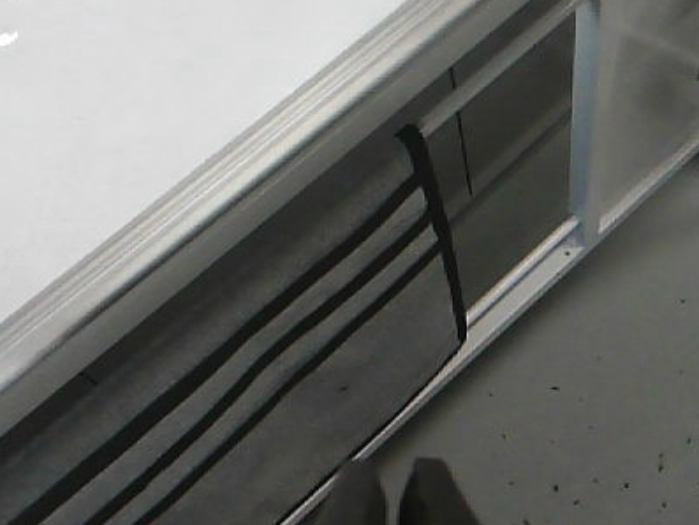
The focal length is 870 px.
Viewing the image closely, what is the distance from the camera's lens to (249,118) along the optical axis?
0.335 metres

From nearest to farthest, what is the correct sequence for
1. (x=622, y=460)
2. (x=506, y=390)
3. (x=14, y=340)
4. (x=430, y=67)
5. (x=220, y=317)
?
(x=14, y=340) < (x=430, y=67) < (x=220, y=317) < (x=622, y=460) < (x=506, y=390)

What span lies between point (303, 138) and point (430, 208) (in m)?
0.178

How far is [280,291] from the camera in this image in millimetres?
459

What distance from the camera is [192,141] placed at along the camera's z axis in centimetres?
32.8

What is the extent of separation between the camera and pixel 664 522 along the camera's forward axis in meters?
0.998

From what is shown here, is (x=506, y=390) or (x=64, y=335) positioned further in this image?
(x=506, y=390)

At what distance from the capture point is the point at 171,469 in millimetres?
491

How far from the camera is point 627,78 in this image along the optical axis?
0.593m

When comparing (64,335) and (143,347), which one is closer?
(64,335)

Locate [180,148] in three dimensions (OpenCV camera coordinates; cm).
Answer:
(-6.2, -4.2, 32.6)

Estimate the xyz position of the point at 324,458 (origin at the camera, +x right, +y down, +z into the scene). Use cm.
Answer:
(-1.8, 14.6, 64.4)

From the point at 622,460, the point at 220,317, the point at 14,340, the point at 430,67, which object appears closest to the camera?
the point at 14,340

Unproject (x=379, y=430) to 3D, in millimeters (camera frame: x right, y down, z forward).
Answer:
(24, 134, 688)

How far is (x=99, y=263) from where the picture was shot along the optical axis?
0.323 metres

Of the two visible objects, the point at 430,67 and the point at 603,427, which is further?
the point at 603,427

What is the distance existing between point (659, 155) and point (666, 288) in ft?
1.463

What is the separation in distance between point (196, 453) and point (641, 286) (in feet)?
2.659

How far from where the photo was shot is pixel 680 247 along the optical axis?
1.163m

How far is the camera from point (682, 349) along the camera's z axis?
1.094 metres

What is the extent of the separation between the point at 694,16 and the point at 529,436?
2.015 ft

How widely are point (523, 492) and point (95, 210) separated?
846mm

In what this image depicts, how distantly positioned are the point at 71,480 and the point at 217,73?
0.750 feet
